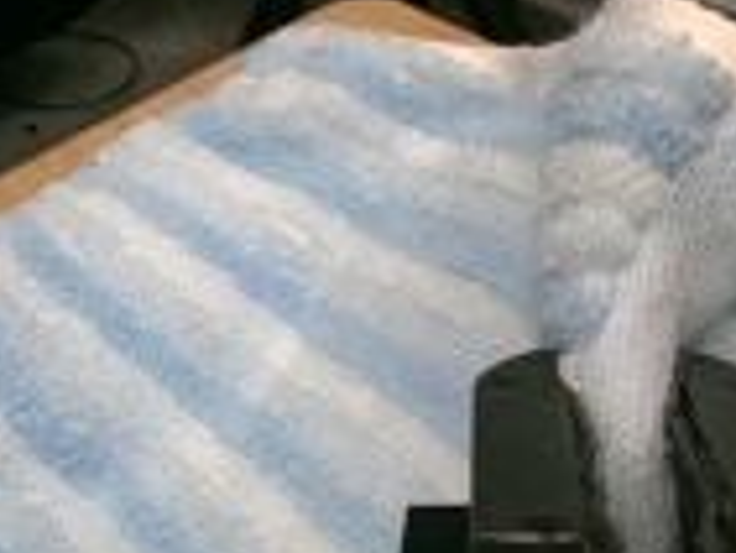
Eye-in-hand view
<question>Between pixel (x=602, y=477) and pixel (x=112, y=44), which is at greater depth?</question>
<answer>pixel (x=112, y=44)</answer>
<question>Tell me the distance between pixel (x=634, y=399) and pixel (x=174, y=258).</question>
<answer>3.9 inches</answer>
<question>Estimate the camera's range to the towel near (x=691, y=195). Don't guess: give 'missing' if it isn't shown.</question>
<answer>4.1 inches</answer>
